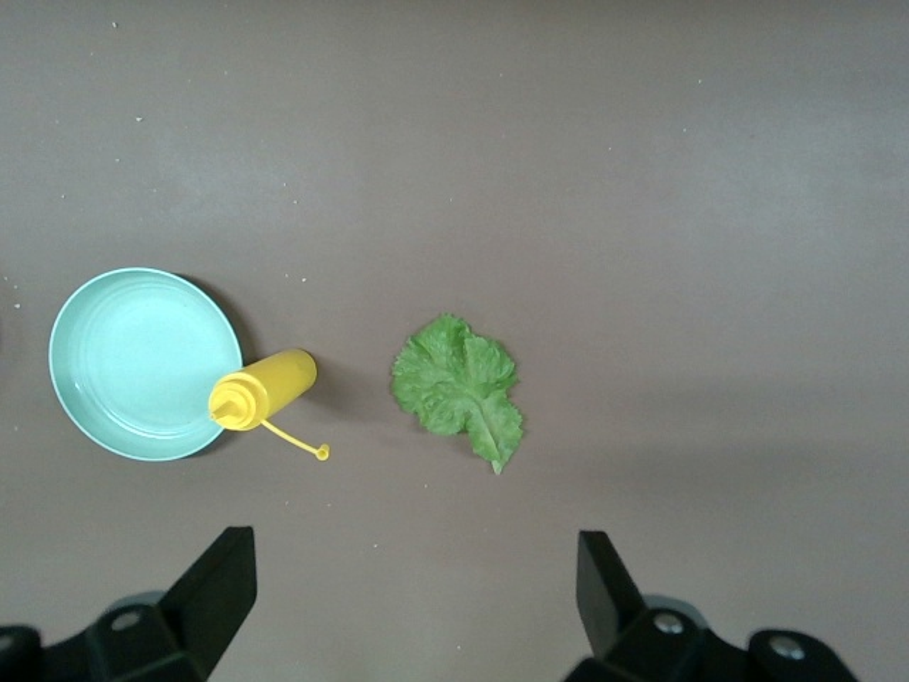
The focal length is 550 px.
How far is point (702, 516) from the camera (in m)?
0.575
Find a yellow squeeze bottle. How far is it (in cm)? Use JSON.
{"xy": [250, 394], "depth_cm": 41.8}
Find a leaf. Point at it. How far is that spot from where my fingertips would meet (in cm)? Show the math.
Where the fingertips would meet: pixel (421, 543), depth ≈ 16.4 cm
Leaf: pixel (452, 375), depth ≈ 55.3 cm
Forward = object depth - fingertip depth = 55.3 - 16.4 = 38.9 cm
Right of the fingertips ≈ 0.5 cm
Down from the fingertips ≈ -2.7 cm
Distance = √(forward² + right² + down²) = √(38.9² + 0.5² + (-2.7)²) = 39.0 cm
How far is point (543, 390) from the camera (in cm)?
56.3
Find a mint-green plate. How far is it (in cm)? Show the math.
Pixel: (144, 344)
Edges: (116, 452), (168, 273)
Apparent size = √((168 - 116)² + (452 - 273)²) = 186 px
Real size ≈ 19.6 cm
Distance from the camera = focal length · real size / apparent size = 550 · 19.6 / 186 = 58.0 cm
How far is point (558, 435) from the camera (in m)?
0.569
